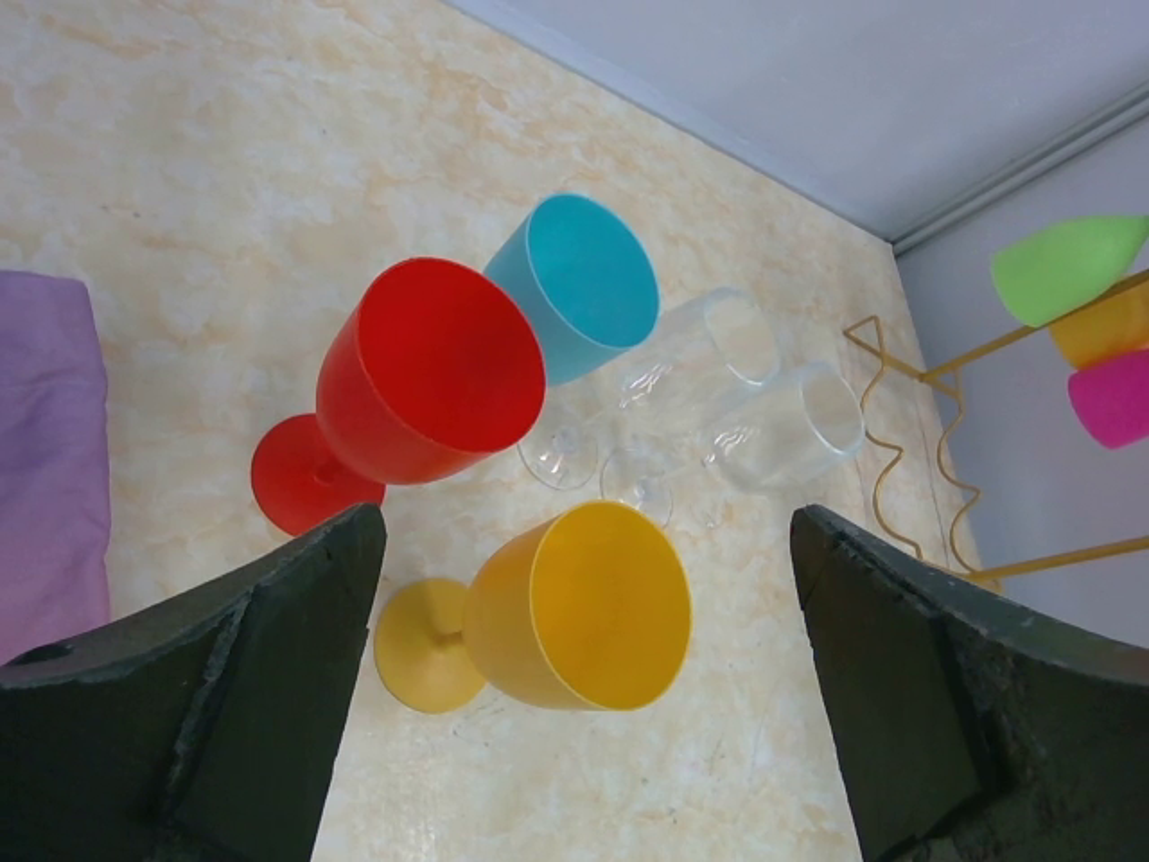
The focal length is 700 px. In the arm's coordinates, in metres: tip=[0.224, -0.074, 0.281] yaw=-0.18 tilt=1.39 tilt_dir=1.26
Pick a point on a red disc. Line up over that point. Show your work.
Red disc: pixel (300, 485)
Spot straight below the gripper: (285, 677)
Error right in the picture ≈ -0.013 m, ignoring height (the point only appears right of the landing spot because of the viewpoint)
Error up in the picture ≈ 0.098 m
Picture right, in the arm's axes = (cos(yaw), sin(yaw)) = (cos(-0.18), sin(-0.18)) = (0.984, -0.179)
Picture up, in the arm's axes = (-sin(yaw), cos(yaw)) = (0.179, 0.984)
Move = error right × picture right + error up × picture up = -0.013 × (0.984, -0.179) + 0.098 × (0.179, 0.984) = (0.005, 0.099) m
Goal = tip + move = (0.224, -0.074) + (0.005, 0.099) = (0.229, 0.025) m
Length of the move = √(0.005² + 0.099²) = 0.099 m
Lined up to begin with (within 0.02 m)? 0.099 ≥ 0.02, so no
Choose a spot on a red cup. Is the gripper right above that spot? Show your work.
Red cup: pixel (433, 381)
Spot straight below the gripper: (285, 677)
Error right in the picture ≈ 0.018 m
Error up in the picture ≈ 0.121 m
Picture right, in the arm's axes = (cos(yaw), sin(yaw)) = (cos(-0.18), sin(-0.18)) = (0.984, -0.179)
Picture up, in the arm's axes = (-sin(yaw), cos(yaw)) = (0.179, 0.984)
Move = error right × picture right + error up × picture up = 0.018 × (0.984, -0.179) + 0.121 × (0.179, 0.984) = (0.039, 0.116) m
Goal = tip + move = (0.224, -0.074) + (0.039, 0.116) = (0.263, 0.042) m
Length of the move = √(0.039² + 0.116²) = 0.122 m
Lined up (within 0.02 m)? 0.122 ≥ 0.02, so no
